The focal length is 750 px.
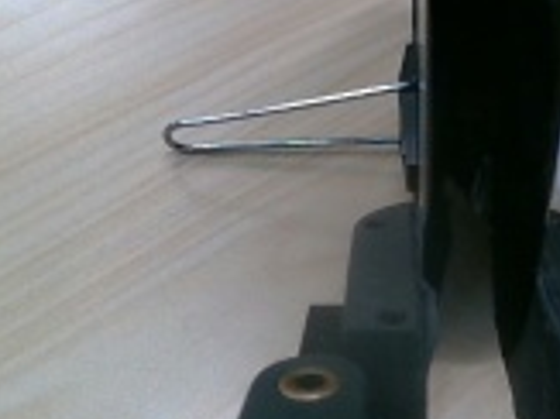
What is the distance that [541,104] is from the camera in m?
0.071

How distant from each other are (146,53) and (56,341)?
98mm

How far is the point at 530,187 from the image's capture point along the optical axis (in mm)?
76

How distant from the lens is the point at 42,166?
0.221m

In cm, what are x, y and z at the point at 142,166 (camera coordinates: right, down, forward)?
(-3.8, -1.2, 22.3)

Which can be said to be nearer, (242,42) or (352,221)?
(352,221)

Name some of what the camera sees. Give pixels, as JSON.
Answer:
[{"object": "thin wire stand", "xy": [286, 125]}]

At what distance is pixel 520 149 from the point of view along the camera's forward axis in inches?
2.89

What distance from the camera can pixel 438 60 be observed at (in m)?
0.071

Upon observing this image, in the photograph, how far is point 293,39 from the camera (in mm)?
254

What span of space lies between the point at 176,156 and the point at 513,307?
154mm

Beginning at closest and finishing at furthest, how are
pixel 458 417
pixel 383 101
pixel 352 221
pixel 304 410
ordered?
pixel 304 410 < pixel 458 417 < pixel 352 221 < pixel 383 101

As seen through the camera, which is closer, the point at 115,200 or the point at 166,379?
the point at 166,379

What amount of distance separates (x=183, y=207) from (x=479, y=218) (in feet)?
0.476

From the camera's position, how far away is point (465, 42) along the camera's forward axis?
0.069 metres

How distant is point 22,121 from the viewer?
230mm

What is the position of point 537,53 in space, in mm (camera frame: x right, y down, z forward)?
(25, -15, 68)

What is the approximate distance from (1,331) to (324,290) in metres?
0.081
